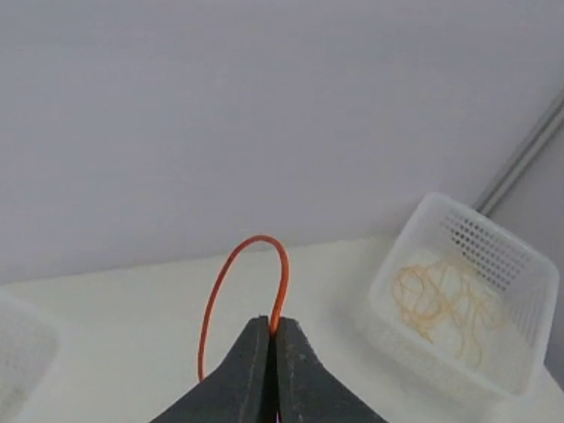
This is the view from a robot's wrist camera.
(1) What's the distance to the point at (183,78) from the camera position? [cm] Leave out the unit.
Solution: 64
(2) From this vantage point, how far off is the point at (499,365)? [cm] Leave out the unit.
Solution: 89
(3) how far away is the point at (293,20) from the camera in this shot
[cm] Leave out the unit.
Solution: 64
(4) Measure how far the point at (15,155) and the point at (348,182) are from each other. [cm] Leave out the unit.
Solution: 48
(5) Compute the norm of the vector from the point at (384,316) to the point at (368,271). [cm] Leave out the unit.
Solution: 20
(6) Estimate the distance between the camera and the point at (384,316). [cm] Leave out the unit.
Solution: 80
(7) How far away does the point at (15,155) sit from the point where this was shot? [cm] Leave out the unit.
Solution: 62
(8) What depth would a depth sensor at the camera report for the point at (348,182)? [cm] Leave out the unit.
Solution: 91
